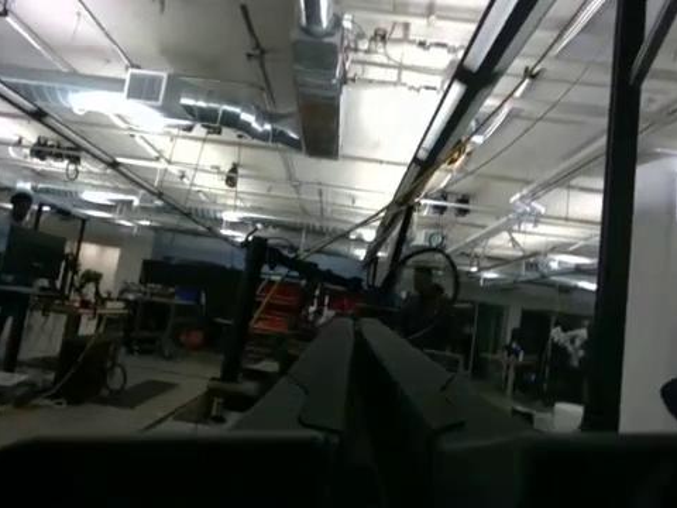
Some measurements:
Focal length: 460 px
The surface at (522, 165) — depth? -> 4.49 metres, roughly.
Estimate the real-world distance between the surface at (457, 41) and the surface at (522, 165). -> They're about 1.99 metres apart.
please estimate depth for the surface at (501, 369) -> Depth: 5.15 metres.
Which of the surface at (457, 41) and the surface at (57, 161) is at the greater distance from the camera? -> I think the surface at (57, 161).
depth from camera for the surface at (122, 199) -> It's 5.49 metres away.
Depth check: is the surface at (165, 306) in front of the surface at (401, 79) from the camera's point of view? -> no
